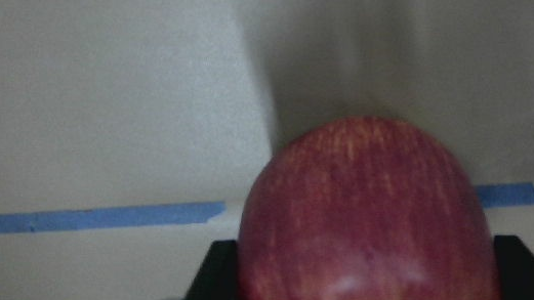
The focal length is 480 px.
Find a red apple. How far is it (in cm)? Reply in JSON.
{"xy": [365, 234], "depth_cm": 13.2}
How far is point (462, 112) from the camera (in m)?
0.152
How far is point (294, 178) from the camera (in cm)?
15.0
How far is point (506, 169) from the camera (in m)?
0.160
